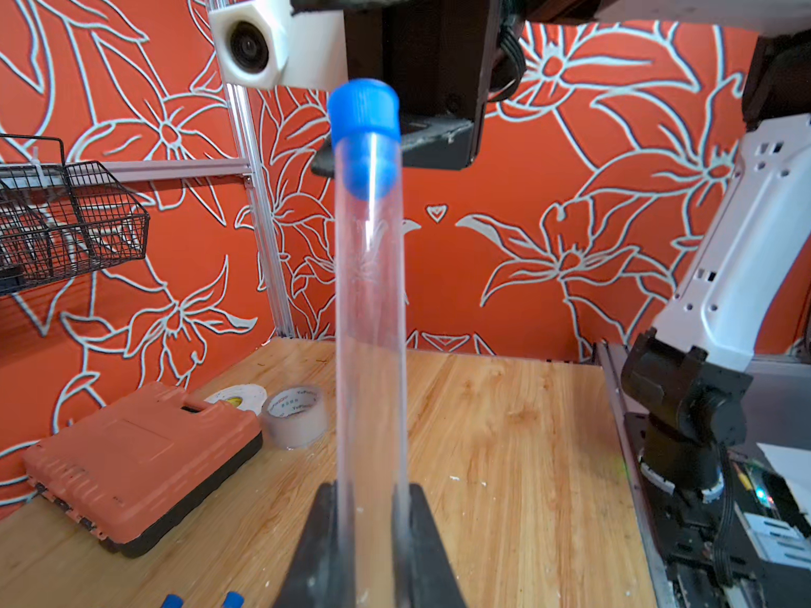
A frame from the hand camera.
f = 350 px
How far apart, point to point, are the tube at x=375, y=545 and the blue stopper at x=364, y=101?
A. 0.087 m
B. 0.155 m
C. 0.276 m
=> A
To grasp the blue stopper at x=364, y=101, what opening width is needed?
=> 0.016 m
Quick one: depth of the tube?
A. 0.132 m
B. 0.068 m
=> B
Quick question, how long is the blue stopper at x=364, y=101?
A. 0.003 m
B. 0.027 m
C. 0.013 m
D. 0.006 m
=> B
Estimate how far from the lens the blue stopper at x=364, y=101 is.
A. 0.079 m
B. 0.010 m
C. 0.020 m
D. 0.040 m
=> A
